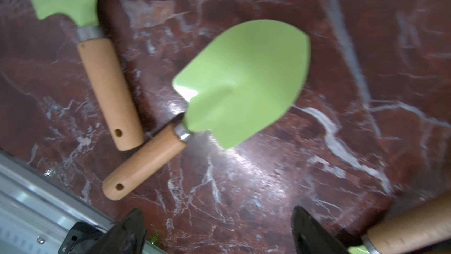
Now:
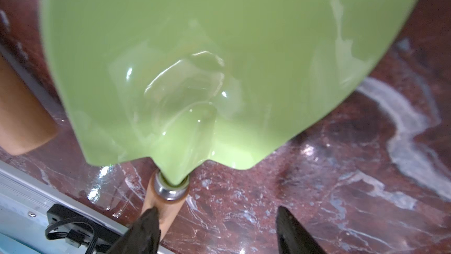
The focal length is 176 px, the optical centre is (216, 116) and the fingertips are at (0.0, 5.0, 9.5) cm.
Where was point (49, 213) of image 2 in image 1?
[72, 230]
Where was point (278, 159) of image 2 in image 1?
[276, 152]
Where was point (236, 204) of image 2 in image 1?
[249, 191]
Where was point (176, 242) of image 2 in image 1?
[192, 247]
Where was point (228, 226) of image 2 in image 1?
[241, 215]
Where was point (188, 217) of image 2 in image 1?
[210, 212]
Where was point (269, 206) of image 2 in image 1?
[271, 189]
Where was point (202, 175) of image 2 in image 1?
[230, 169]
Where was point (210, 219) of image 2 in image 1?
[228, 210]
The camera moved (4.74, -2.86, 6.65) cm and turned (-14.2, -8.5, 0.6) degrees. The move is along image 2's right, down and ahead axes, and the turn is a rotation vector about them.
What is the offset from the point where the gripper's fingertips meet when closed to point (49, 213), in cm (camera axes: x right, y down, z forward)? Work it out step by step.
Match in image 1: (72, 230)
Lens distortion: small
With the camera's turn undone = (72, 230) rotated by (14.2, 8.5, -0.6) degrees = (124, 170)
Disparity in x = 124 - 49 = 75 px
Pixels from centre = 124 - 216 = -92 px
Depth = (focal length · move right - pixels from centre · move ahead) / disparity = (176 · 4.74 - (-92) · 6.65) / 75 = (834.24 - (-611.8)) / 75 = 1446.04 / 75 = 19.3 cm
Right of the camera ≈ -18.4 cm
Down from the camera ≈ 9.9 cm
Offset = (right, down, depth) - fingertips = (-18.4, 9.9, 19.3) - (0.0, 5.0, 9.5) = (-18.4, 4.9, 9.8) cm
Between the fingers? no
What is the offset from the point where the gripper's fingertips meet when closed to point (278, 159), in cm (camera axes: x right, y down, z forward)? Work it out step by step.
Match in image 1: (276, 152)
Lens distortion: small
With the camera's turn undone = (276, 152) rotated by (14.2, 8.5, -0.6) degrees = (306, 108)
Disparity in y = 108 - 159 = -51 px
Pixels from centre = 108 - 116 = -8 px
Depth = (focal length · move down - pixels from centre · move ahead) / disparity = (176 · (-2.86) - (-8) · 6.65) / (-51) = (-503.36 - (-53.2)) / (-51) = -450.16 / (-51) = 8.8 cm
Right of the camera ≈ 3.1 cm
Down from the camera ≈ 2.0 cm
Offset = (right, down, depth) - fingertips = (3.1, 2.0, 8.8) - (0.0, 5.0, 9.5) = (3.1, -3.0, -0.7) cm
Between the fingers? no
